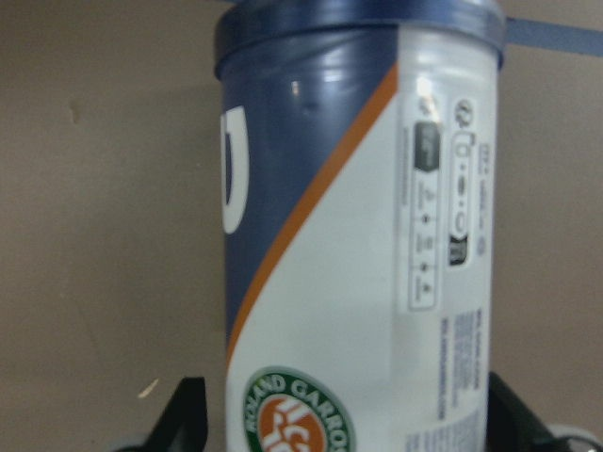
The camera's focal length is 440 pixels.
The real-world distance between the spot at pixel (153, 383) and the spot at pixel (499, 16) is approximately 7.3 in.
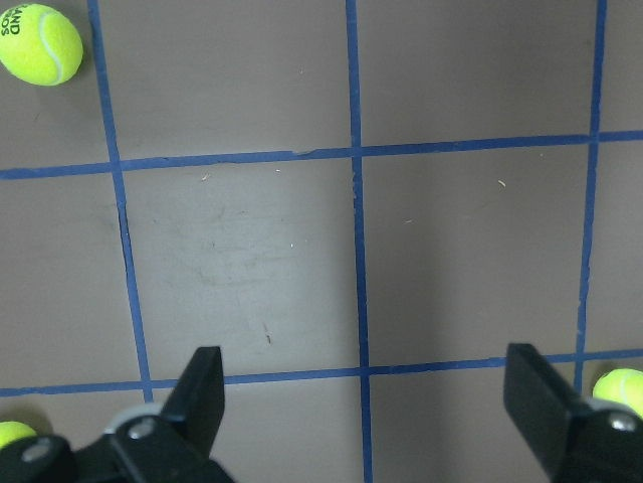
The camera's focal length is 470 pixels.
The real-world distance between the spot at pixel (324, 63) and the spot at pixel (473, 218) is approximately 8.5 in.
